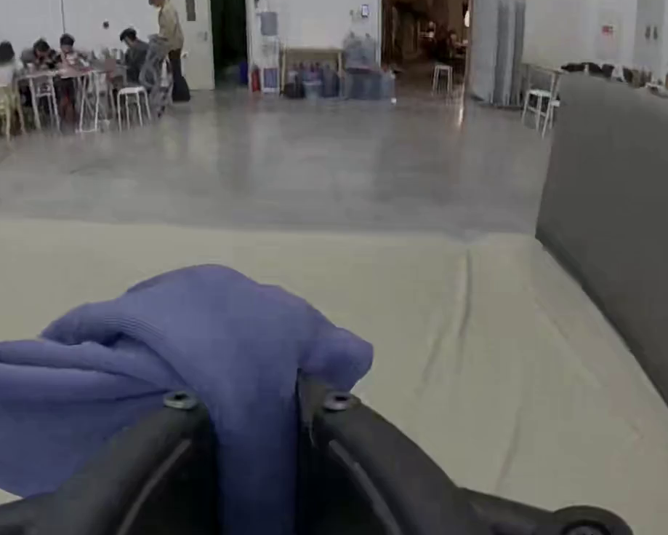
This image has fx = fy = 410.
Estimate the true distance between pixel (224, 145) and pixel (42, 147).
2.13 m
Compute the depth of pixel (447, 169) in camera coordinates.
3.50 m
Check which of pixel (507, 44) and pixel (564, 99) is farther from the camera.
pixel (507, 44)
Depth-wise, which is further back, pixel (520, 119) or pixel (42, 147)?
pixel (520, 119)
